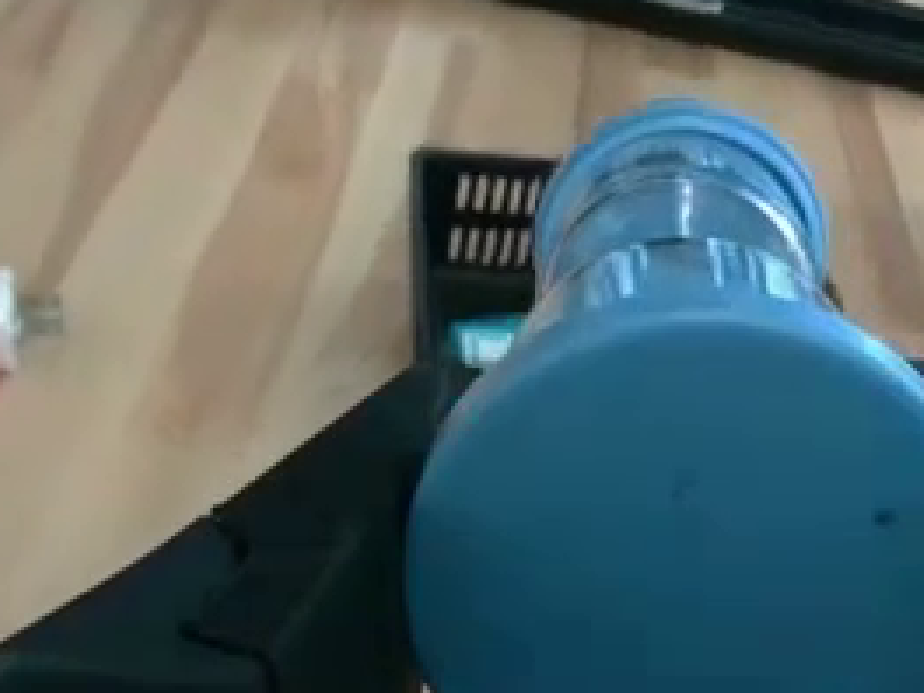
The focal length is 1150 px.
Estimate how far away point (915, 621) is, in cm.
8.2
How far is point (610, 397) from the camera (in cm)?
7.8
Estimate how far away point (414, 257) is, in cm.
40.4
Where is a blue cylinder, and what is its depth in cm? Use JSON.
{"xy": [705, 540], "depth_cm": 8.1}
